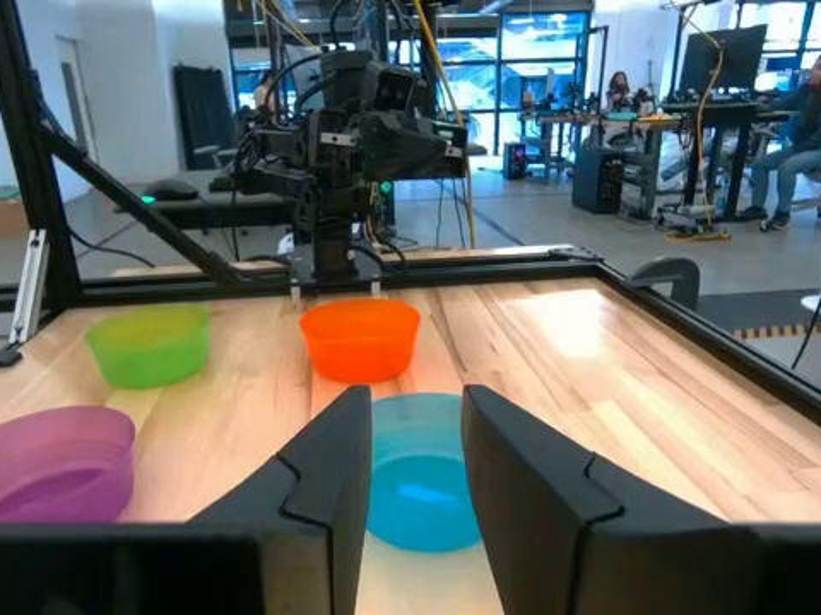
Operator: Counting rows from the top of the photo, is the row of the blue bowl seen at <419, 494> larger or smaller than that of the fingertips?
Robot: The row number is larger for the blue bowl seen at <419, 494>.
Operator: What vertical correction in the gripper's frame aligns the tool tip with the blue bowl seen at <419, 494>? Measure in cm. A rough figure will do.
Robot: The up/down offset of the blue bowl seen at <419, 494> from the tool axis, in the gripper frame, is 18 centimetres down.
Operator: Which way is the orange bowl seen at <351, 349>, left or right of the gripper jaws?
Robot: Confirmed: left.
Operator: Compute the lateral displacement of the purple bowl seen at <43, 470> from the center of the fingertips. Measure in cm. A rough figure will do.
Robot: Should be 25 centimetres to the left.
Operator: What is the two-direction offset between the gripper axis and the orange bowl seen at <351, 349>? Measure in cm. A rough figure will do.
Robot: The sideways and vertical offset from the gripper's axis to the orange bowl seen at <351, 349> is 3 centimetres to the left and 15 centimetres down.
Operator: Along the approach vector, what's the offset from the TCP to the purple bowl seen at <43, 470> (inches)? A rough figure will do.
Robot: Estimated 9 inches.
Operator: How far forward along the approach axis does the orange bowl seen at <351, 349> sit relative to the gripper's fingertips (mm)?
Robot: Roughly 363 millimetres ahead of the tips.
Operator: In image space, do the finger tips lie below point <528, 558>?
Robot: No.
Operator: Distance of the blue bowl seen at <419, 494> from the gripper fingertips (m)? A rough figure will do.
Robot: About 0.26 metres from the blue bowl seen at <419, 494>.
